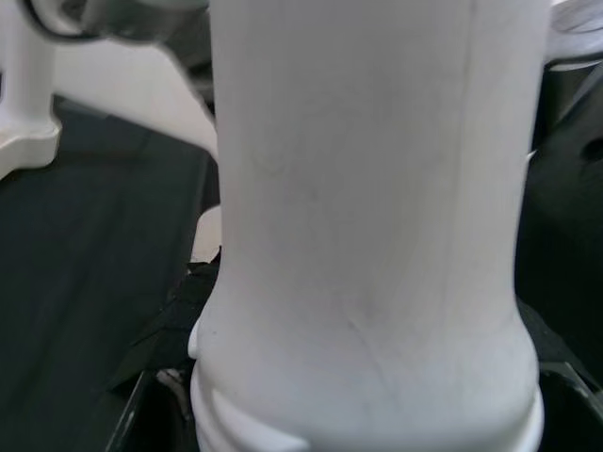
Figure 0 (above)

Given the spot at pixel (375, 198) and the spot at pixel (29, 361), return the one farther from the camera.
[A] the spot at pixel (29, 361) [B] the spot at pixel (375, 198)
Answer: [A] the spot at pixel (29, 361)
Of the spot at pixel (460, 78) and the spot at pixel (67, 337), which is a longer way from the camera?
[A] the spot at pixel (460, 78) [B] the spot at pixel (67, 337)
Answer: [B] the spot at pixel (67, 337)
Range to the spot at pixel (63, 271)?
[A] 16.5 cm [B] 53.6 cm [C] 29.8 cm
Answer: [C] 29.8 cm
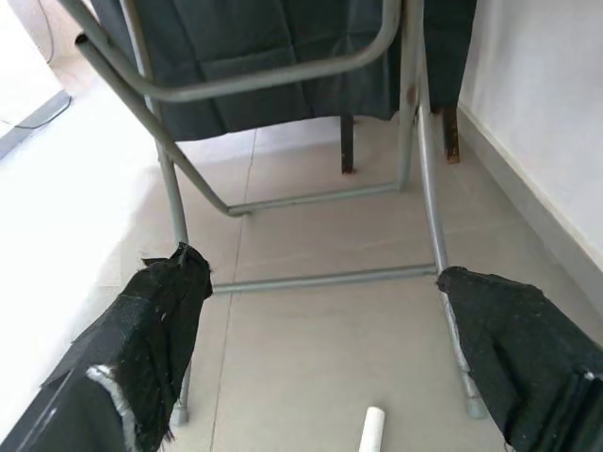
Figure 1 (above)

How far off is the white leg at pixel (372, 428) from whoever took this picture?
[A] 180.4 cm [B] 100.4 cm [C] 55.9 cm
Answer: [C] 55.9 cm
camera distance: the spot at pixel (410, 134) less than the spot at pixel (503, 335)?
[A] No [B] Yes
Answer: [A] No
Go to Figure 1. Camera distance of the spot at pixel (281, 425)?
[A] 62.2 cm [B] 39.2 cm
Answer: [A] 62.2 cm
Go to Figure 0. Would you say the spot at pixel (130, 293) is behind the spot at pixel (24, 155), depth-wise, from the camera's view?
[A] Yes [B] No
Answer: [B] No
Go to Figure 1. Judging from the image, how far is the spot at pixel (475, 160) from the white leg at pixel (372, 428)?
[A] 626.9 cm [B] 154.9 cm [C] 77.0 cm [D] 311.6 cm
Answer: [C] 77.0 cm
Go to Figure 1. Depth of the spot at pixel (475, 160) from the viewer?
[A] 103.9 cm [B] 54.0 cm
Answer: [A] 103.9 cm
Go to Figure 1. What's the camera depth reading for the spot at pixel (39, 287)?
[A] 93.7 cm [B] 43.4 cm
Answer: [A] 93.7 cm
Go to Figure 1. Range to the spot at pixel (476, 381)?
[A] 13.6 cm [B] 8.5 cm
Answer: [B] 8.5 cm
